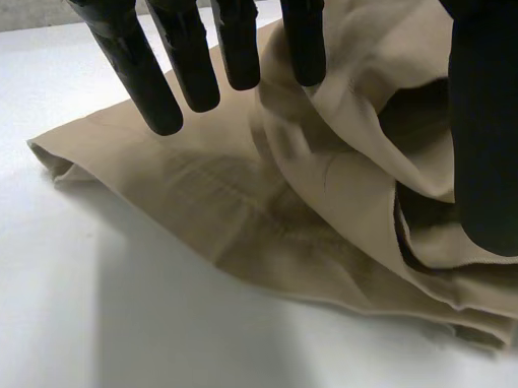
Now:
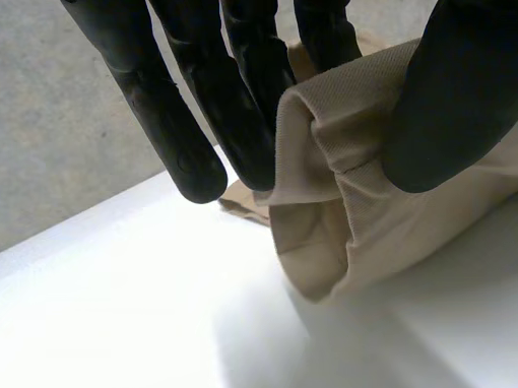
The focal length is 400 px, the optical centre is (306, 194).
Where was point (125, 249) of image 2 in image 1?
[33, 84]
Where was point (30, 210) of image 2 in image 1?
out of view
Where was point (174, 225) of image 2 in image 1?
[97, 76]
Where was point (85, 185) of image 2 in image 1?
[0, 2]
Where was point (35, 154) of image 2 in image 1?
out of view
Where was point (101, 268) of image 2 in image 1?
out of view
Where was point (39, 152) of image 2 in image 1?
out of view
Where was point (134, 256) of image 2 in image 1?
[42, 93]
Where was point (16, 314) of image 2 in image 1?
out of view
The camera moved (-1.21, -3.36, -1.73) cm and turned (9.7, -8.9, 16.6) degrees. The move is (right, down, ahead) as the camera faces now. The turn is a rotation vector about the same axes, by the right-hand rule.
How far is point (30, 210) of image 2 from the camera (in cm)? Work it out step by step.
Match in image 1: out of view, so can't triangulate
Estimated depth ≈ 66.1 cm
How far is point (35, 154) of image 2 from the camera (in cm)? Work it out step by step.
Match in image 1: out of view, so can't triangulate
Estimated depth ≈ 64.1 cm
